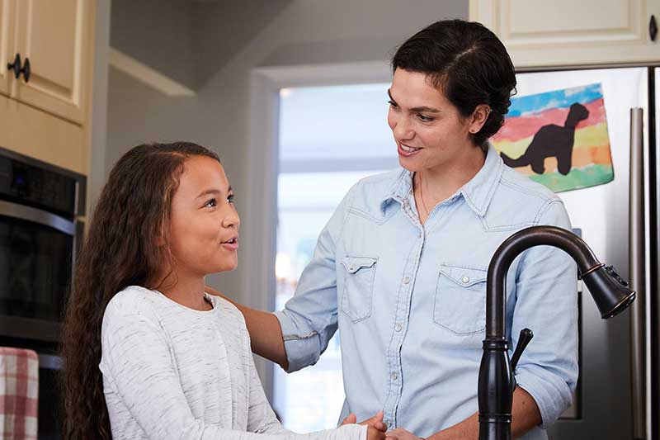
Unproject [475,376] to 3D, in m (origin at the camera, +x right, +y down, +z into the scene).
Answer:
(0.24, 0.25, 1.52)

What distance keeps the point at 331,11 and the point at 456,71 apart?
2738 mm

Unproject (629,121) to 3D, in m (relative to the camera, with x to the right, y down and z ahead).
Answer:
(0.84, -0.27, 2.61)

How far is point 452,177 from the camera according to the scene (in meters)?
1.66

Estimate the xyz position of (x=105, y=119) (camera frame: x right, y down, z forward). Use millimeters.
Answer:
(-764, -342, 3180)

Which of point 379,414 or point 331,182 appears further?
point 331,182

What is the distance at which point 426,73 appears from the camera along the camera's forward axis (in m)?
1.58

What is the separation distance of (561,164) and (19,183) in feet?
5.07

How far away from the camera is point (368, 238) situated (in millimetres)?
1680

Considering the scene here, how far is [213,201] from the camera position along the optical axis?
1404 mm

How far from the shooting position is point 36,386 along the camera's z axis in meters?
1.94

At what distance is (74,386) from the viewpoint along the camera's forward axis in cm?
132

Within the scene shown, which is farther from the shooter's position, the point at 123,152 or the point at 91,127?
the point at 123,152

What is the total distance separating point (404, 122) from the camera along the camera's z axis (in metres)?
1.58

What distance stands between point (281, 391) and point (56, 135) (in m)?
5.71

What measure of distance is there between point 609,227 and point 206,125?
2249 mm

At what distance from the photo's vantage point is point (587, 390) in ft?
8.35

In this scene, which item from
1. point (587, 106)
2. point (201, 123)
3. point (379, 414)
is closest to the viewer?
point (379, 414)

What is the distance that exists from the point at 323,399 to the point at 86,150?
559 centimetres

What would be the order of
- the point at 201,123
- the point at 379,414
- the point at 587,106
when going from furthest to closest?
the point at 201,123 > the point at 587,106 > the point at 379,414

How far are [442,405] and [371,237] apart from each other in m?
0.33

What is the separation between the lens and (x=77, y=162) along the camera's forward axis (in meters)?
2.98

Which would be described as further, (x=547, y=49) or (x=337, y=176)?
(x=337, y=176)
